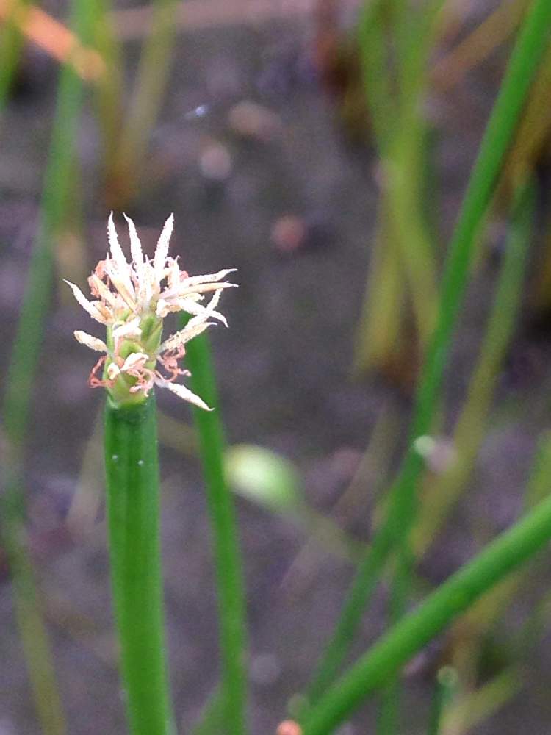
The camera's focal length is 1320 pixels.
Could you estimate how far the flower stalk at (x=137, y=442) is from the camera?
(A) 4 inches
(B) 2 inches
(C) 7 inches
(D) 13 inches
A
